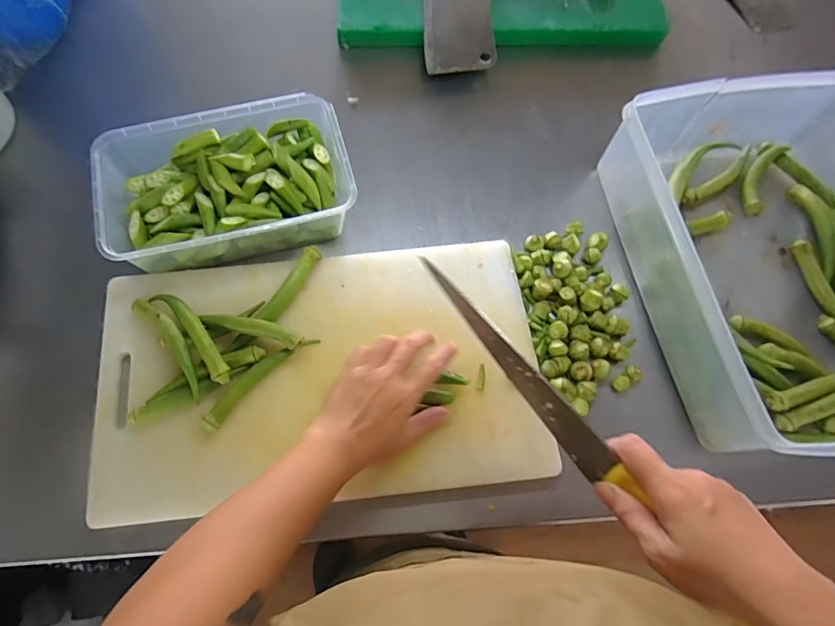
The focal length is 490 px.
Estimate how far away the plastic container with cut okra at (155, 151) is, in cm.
52.3
